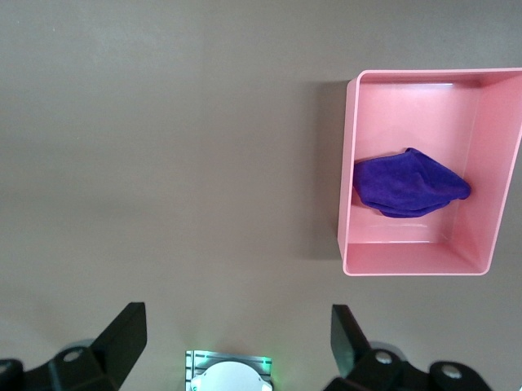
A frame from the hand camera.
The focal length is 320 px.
tell me up or down in the wrist image to point at the pink bin near [351, 163]
Reply in plain English.
In the gripper's camera frame, the direction toward the pink bin near [351, 163] is up.
In this picture, the pink bin near [351, 163] is left of the gripper or right? Reply in plain English.
Aligning the TCP with the pink bin near [351, 163] requires a shift to the right.
Find the depth of the pink bin near [351, 163]. Reply in plain English.
Along the camera's viewing axis, the pink bin near [351, 163] is 479 millimetres out.
